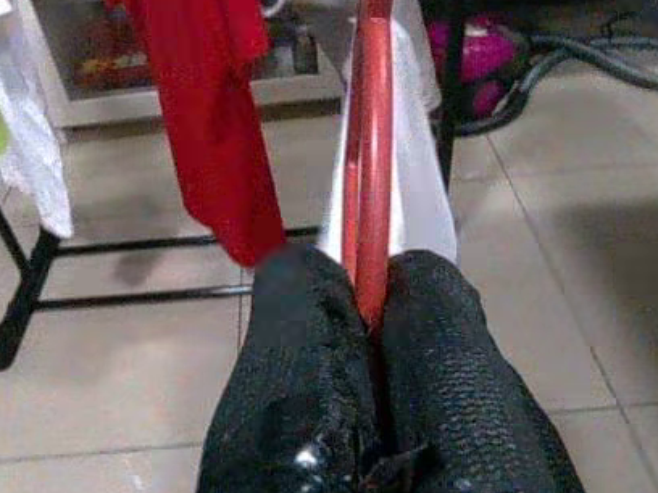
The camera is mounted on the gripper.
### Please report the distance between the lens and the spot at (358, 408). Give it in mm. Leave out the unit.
63

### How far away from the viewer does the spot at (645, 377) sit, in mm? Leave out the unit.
963

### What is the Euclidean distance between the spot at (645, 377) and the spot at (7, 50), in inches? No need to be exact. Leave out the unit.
38

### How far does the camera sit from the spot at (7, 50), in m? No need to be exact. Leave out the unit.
0.76

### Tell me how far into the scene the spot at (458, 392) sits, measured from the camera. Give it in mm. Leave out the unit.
64

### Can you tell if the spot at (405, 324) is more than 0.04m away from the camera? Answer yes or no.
Yes.

